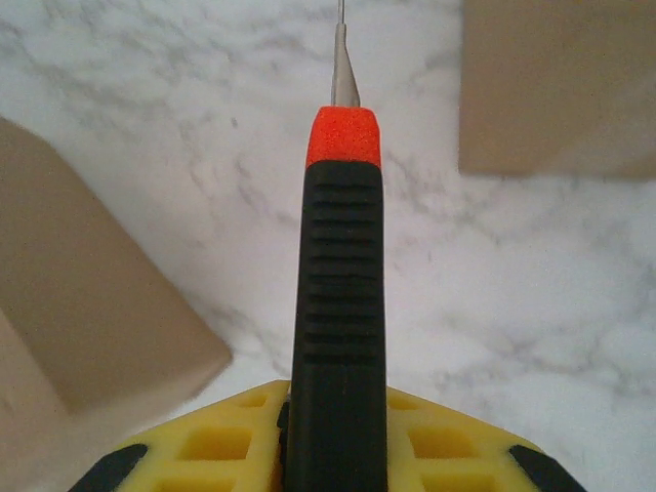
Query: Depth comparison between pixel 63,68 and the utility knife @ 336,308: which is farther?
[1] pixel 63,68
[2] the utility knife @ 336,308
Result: 1
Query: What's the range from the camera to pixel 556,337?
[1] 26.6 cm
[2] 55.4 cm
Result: 1
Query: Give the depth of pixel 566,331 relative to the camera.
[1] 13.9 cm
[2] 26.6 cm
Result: 2
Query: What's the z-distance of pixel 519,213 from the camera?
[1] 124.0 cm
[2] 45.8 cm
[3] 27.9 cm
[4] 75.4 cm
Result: 3
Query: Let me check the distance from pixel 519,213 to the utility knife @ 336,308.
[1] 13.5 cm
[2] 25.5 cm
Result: 2
